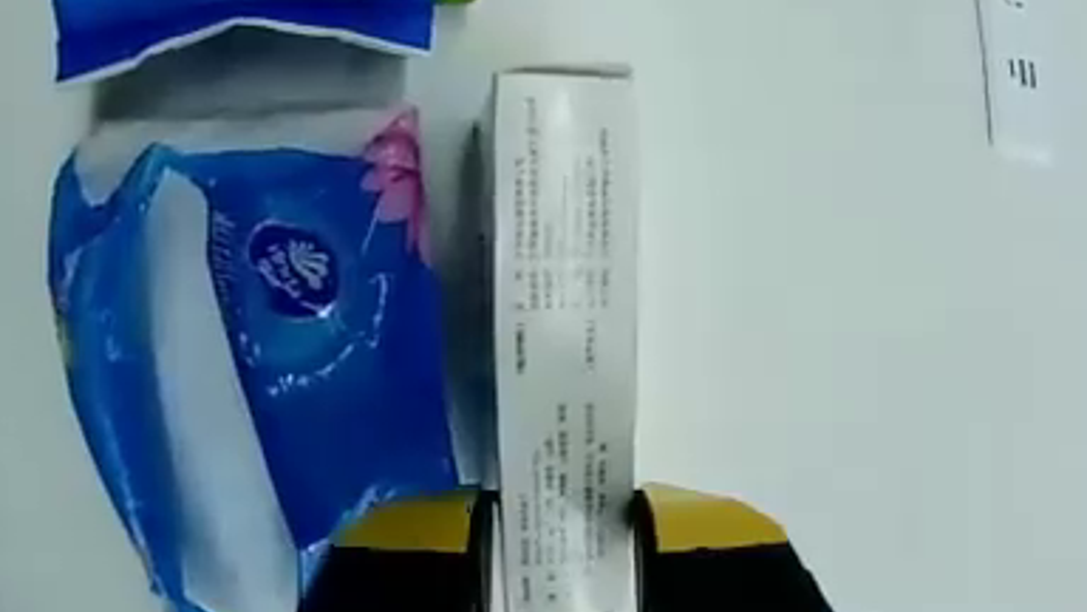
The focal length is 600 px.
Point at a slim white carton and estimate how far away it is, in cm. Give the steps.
Pixel: (561, 341)
Edge pixels: (493, 349), (635, 349)
Size in pixels = 635 - 493 = 142 px
Real size ~ 2.7 cm
Distance = focal length * real size / size in pixels = 600 * 2.7 / 142 = 11.4 cm
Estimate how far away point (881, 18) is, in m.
0.19
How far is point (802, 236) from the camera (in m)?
0.19
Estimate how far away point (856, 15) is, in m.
0.19
